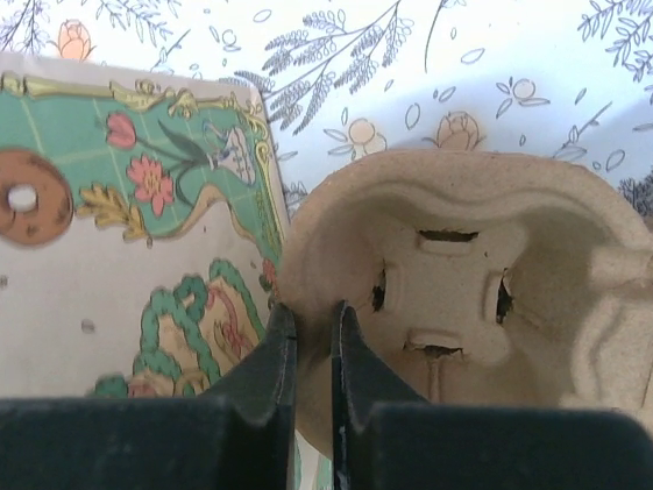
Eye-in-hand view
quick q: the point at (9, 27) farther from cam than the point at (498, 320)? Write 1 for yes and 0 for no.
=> 1
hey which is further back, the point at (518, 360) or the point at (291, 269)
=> The point at (518, 360).
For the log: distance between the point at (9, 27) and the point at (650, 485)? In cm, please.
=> 26.8 centimeters.
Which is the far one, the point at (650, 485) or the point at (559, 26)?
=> The point at (559, 26).
